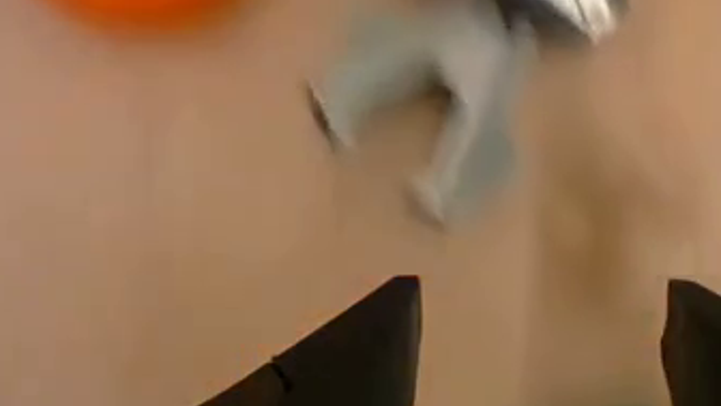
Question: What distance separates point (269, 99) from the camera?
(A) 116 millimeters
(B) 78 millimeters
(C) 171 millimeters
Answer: (C)

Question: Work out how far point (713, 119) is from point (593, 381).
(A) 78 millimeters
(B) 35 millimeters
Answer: (A)

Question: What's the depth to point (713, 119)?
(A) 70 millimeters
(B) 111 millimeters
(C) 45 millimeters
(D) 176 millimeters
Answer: (D)

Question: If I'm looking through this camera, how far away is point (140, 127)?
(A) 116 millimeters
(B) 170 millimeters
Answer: (B)

